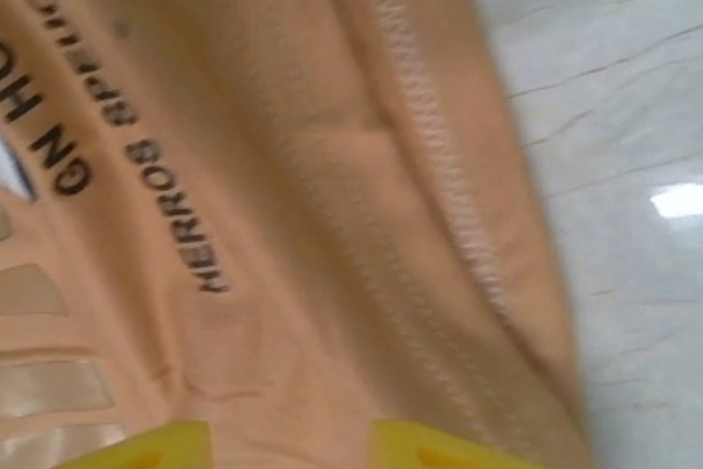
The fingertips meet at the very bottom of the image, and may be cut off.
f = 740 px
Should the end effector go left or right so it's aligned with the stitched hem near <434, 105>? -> right
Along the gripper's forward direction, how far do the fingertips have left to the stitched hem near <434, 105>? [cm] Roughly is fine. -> 6
